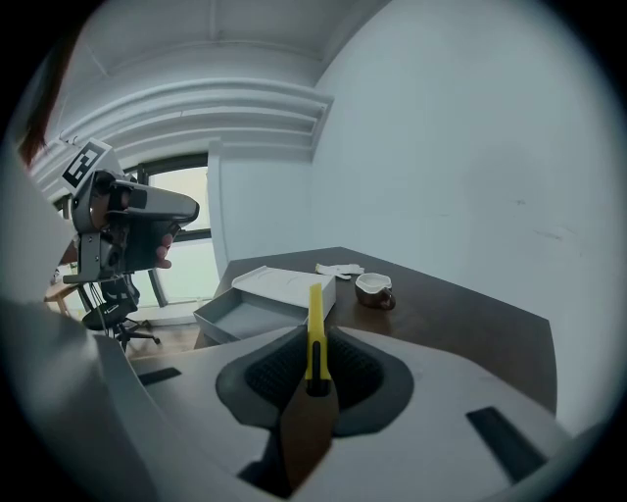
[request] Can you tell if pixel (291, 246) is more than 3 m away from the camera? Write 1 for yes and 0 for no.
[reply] 0
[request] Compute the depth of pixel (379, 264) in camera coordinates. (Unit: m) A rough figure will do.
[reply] 0.73 m
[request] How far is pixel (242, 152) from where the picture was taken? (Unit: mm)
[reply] 1256 mm
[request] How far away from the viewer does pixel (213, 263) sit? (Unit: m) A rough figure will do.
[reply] 1.61 m
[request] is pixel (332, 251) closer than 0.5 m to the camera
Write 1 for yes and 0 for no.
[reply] 0
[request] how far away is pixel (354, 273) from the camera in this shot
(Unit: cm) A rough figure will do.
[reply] 62 cm
